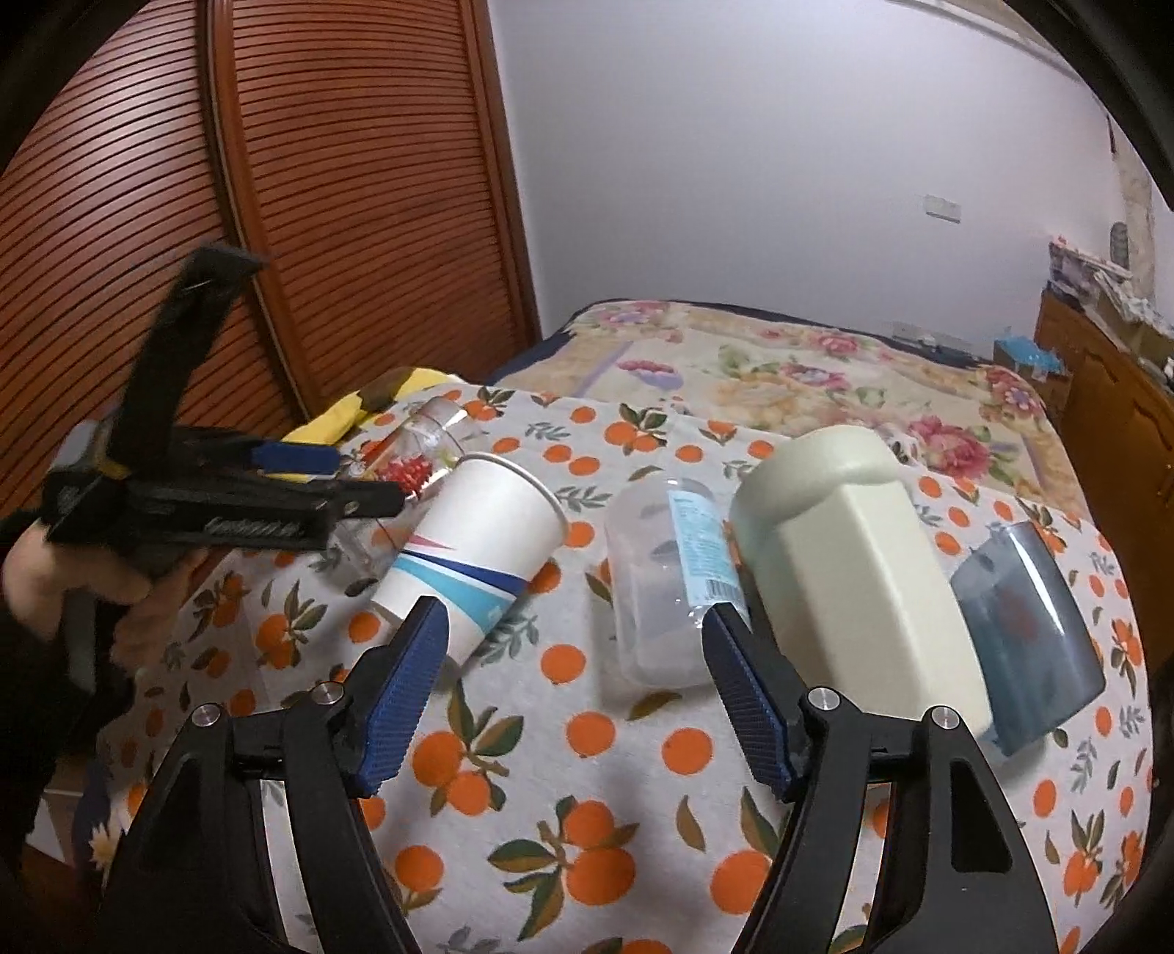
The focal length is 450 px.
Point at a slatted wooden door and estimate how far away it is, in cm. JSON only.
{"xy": [331, 184], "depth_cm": 59.3}
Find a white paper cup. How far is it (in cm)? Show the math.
Location: (478, 551)
Opposite edges: (422, 519), (522, 592)
Apparent span = √((522 − 422)² + (592 − 519)²) = 124 px
Actual span ≈ 5.6 cm
Depth = focal length × actual span / apparent span = 450 × 5.6 / 124 = 20.3 cm
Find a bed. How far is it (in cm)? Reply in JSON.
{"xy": [808, 368], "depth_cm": 93.3}
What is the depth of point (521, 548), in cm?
19.9
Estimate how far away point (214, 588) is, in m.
0.244
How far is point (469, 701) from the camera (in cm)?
18.6
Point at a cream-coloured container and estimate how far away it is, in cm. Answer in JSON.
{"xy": [859, 573], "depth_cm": 13.0}
